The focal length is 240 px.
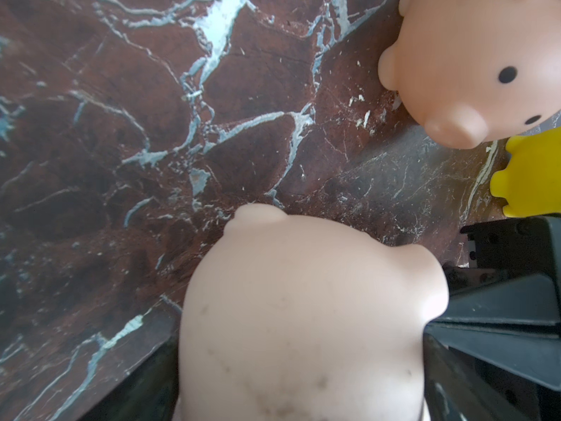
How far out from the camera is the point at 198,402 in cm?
7.3

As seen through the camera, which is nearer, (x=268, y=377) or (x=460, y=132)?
(x=268, y=377)

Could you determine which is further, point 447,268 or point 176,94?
point 447,268

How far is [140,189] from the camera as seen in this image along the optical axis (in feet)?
0.411

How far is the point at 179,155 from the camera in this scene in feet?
0.426

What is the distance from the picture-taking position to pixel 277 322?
2.82 inches

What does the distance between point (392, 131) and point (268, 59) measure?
0.111 meters

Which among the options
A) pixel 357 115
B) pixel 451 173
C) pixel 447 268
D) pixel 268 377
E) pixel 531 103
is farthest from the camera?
pixel 451 173

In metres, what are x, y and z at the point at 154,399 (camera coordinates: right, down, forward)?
(-0.041, 0.058, 0.082)

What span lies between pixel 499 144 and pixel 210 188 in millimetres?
320

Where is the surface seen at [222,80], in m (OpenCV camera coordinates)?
(-0.031, -0.067, 0.133)

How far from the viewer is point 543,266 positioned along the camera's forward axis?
0.343ft

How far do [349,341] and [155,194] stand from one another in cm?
11.2

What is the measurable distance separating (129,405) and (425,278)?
99 millimetres

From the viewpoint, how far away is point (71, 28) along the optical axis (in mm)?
107

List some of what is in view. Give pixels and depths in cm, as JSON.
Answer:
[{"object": "peach-pink piggy bank", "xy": [492, 64], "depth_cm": 10.6}]

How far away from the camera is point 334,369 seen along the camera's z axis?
0.227ft

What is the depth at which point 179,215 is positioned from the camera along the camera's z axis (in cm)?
13.4
